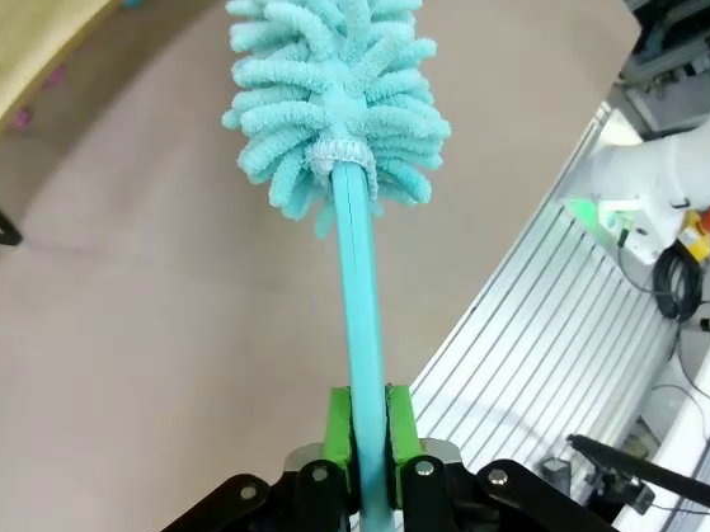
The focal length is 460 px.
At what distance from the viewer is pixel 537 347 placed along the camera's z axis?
26.24 inches

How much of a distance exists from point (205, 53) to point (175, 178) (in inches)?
5.16

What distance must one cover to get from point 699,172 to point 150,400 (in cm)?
71.6

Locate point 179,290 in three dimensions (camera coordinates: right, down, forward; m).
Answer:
(-0.160, 0.021, 0.402)

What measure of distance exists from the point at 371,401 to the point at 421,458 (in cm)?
2.2

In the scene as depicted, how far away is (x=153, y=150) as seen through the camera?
0.40 m

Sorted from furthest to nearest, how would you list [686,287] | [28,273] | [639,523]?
[686,287]
[639,523]
[28,273]

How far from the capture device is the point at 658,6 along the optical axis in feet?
5.25

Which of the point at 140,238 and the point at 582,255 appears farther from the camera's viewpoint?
the point at 582,255

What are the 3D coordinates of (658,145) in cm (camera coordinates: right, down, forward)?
(45.4, -18.3, 57.0)

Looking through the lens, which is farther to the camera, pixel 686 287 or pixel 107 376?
pixel 686 287

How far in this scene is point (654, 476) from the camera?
1.341 feet

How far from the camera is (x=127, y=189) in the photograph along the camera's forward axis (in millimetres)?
389

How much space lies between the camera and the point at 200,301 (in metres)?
0.41

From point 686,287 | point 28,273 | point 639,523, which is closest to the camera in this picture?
point 28,273

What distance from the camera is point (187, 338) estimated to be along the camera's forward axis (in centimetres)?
40.2

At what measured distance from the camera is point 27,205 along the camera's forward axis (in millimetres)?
361

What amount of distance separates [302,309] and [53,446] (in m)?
0.29

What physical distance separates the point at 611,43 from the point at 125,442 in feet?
2.63

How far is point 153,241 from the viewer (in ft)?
1.30

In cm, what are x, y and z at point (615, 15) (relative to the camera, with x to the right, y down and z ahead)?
(40.7, -39.2, 56.4)

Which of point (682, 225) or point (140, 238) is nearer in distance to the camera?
point (140, 238)
